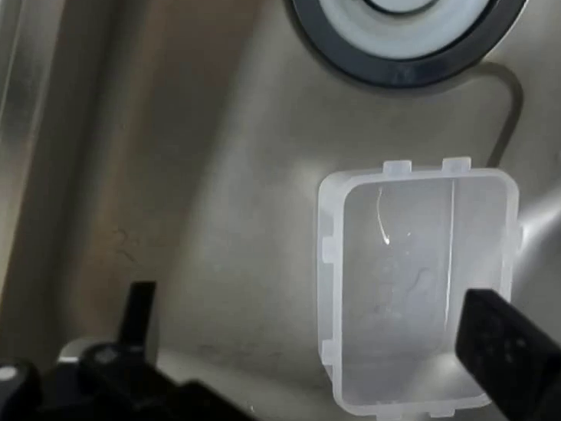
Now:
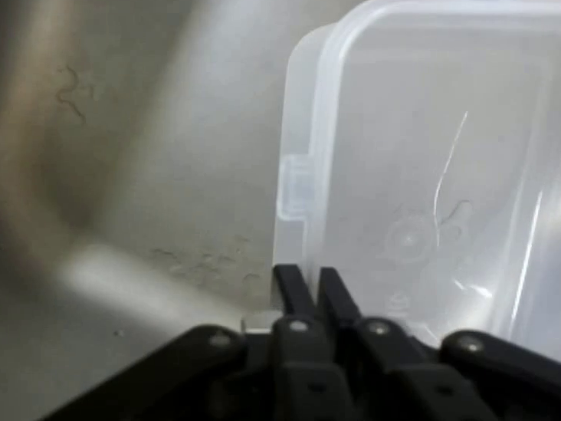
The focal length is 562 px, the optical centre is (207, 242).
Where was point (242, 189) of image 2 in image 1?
[256, 290]
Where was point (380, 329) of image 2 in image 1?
on the gripper
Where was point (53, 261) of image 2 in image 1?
hidden
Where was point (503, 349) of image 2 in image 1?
on the gripper
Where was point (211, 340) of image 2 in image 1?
on the gripper
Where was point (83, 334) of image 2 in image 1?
hidden
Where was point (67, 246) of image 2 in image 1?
hidden
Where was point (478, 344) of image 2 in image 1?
on the gripper
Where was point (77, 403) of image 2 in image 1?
on the gripper
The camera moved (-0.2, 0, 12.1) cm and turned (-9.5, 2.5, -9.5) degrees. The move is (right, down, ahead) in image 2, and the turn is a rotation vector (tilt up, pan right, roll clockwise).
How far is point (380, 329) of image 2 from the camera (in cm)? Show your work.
Same point in image 1: it moves with the camera, so can't triangulate
Depth by eye ≈ 12.7 cm
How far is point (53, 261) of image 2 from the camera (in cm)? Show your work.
Same point in image 1: hidden, so can't triangulate
Depth by eye ≈ 34.5 cm
